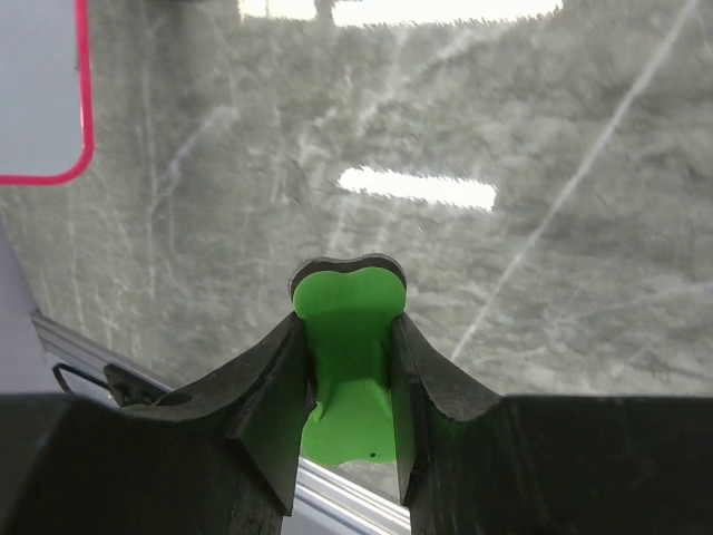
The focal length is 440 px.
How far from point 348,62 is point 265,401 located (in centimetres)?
20.7

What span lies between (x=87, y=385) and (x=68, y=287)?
15.2cm

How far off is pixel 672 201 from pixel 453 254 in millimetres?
105

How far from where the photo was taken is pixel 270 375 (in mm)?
90

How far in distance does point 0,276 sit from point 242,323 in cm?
47.4

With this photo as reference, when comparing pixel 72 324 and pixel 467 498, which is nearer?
pixel 467 498

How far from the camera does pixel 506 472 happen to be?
3.0cm

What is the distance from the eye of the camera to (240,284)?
14.25 inches

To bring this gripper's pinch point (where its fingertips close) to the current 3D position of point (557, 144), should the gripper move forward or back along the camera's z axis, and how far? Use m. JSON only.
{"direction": "forward", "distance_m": 0.049}

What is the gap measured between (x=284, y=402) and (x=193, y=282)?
35.4cm

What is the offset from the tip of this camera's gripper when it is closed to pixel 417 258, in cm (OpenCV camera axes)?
(3.6, -2.3, 11.3)

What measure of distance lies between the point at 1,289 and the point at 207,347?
415mm

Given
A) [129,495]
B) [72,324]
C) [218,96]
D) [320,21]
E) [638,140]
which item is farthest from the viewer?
[72,324]

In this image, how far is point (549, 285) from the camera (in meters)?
0.227

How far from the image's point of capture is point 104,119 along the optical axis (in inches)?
14.40

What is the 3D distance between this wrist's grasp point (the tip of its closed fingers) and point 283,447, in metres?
0.103

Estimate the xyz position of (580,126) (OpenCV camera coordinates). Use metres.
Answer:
(0.094, -0.061, 0.190)

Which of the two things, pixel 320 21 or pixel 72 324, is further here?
pixel 72 324

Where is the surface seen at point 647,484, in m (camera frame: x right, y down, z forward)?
(0.021, 0.016, 0.032)

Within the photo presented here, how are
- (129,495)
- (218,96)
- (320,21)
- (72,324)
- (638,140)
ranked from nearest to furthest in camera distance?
1. (129,495)
2. (638,140)
3. (320,21)
4. (218,96)
5. (72,324)

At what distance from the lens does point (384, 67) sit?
0.735 ft

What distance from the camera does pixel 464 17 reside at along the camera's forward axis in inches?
7.71

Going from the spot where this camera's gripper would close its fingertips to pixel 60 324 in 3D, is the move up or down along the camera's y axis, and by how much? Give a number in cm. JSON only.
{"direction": "down", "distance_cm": 6.7}

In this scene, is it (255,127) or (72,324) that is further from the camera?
(72,324)

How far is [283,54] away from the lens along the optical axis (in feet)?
0.824

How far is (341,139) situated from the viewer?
25.5cm

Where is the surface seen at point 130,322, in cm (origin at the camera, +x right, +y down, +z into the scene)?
(-27.0, 6.6, 50.0)
